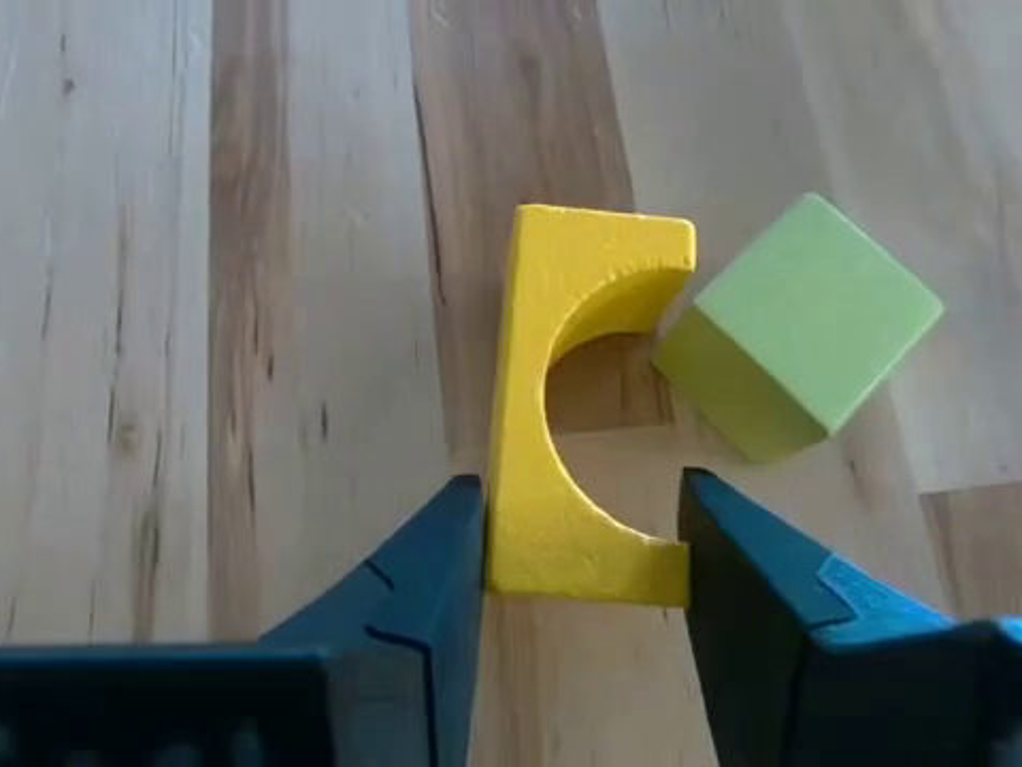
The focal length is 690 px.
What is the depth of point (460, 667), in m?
0.085
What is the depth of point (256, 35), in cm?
15.6
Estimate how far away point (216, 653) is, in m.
0.036
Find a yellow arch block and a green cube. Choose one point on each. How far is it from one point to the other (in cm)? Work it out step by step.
Yellow arch block: pixel (603, 265), depth ≈ 10.8 cm
Green cube: pixel (801, 327), depth ≈ 10.9 cm
Difference across the image ≈ 3.3 cm
Depth difference = 10.9 - 10.8 = 0.1 cm
Straight-line distance = √(difference across the image² + depth difference²) = √(3.3² + 0.1²) = 3.3 cm
